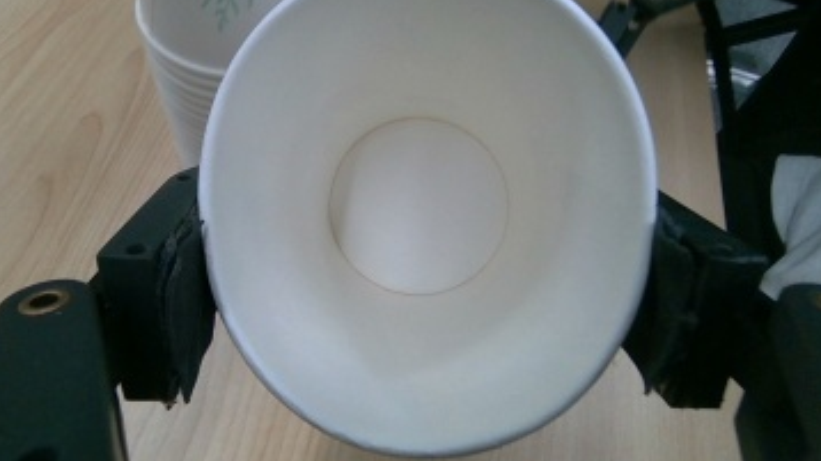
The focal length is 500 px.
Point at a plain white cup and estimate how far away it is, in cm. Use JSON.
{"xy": [427, 163], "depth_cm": 11.0}
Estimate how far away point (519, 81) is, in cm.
9.1
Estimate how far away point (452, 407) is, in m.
0.078
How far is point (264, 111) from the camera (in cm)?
8.9
